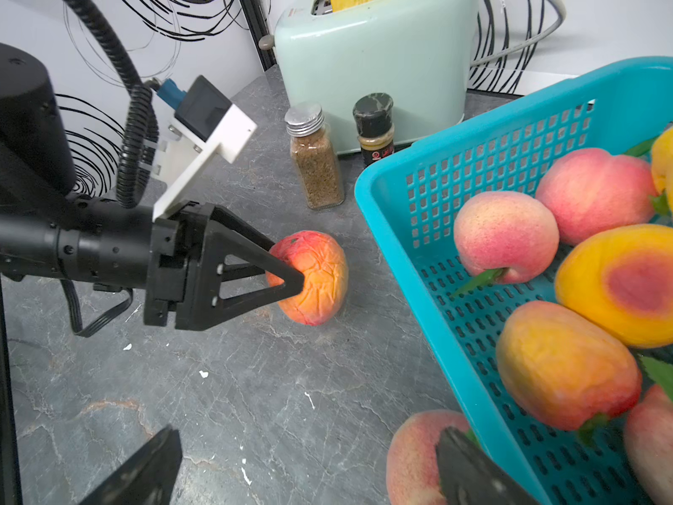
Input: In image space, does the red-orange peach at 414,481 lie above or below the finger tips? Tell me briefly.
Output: In the picture, the red-orange peach at 414,481 is below the finger tips.
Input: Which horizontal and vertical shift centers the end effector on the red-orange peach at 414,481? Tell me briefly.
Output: About 56 mm to the right and 83 mm down.
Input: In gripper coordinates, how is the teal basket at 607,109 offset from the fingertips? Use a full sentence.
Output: It needs 253 mm to the right, 81 mm up and 205 mm forward.
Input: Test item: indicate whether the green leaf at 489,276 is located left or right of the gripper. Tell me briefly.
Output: Looks like right.
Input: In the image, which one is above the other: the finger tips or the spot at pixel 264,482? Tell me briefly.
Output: The finger tips appear above the spot at pixel 264,482 in the image.
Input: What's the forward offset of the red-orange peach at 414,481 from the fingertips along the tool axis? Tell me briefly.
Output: 22 mm ahead.
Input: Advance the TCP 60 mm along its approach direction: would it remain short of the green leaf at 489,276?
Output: yes
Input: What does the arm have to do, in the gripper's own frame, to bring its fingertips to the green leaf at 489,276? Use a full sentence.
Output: It's 142 mm to the right, 29 mm down and 131 mm forward in the gripper's frame.
